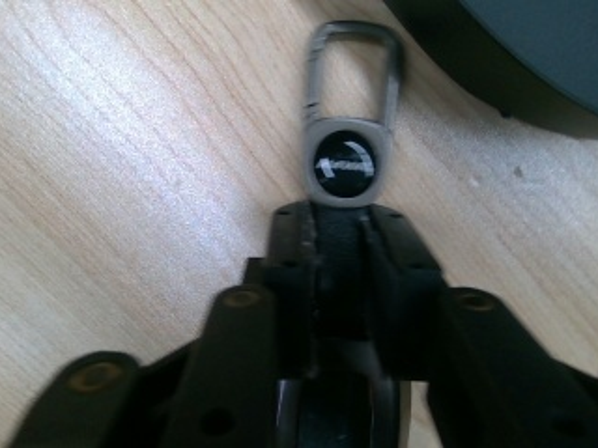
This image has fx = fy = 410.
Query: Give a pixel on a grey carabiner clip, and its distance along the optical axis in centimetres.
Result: (354,120), 9.0 cm
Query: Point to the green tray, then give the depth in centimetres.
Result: Not visible
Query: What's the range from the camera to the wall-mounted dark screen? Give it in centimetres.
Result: Not found
